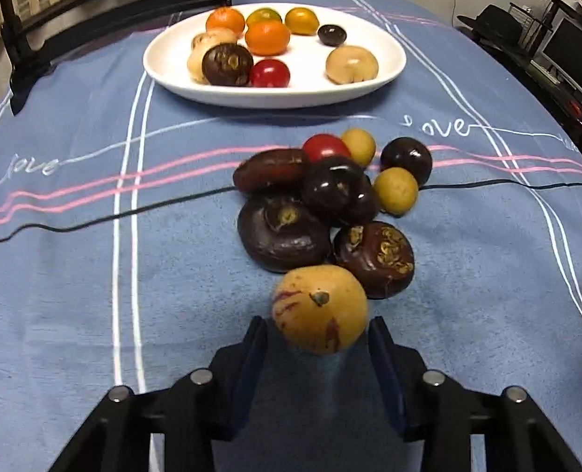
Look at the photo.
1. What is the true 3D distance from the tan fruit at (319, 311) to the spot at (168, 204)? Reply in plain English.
About 113mm apart.
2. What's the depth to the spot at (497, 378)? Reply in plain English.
Maybe 113mm.
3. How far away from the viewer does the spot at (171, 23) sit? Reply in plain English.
It's roughly 331mm from the lens.
